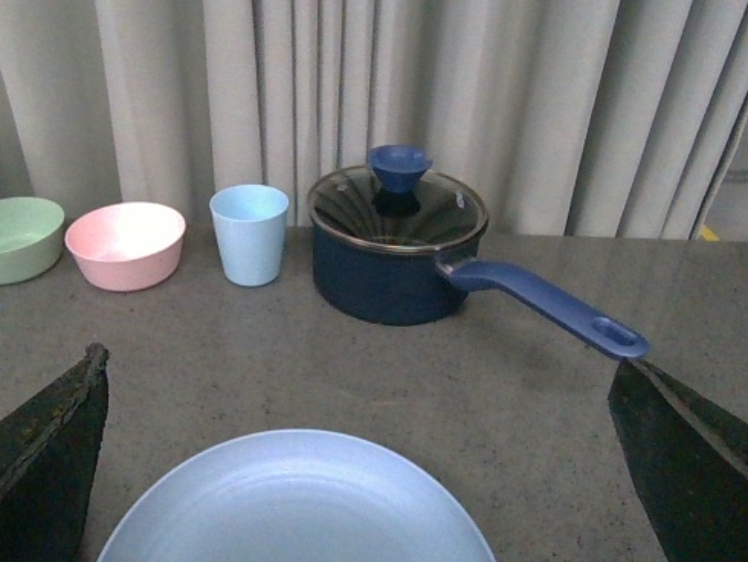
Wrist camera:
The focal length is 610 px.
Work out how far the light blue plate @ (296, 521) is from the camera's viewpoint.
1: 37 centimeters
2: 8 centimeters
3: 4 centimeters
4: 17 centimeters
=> 1: 37 centimeters
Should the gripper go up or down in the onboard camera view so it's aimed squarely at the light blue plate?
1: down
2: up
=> 1: down
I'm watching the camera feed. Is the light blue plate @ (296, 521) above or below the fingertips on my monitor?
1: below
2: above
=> 1: below
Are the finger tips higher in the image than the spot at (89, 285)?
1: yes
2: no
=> 2: no
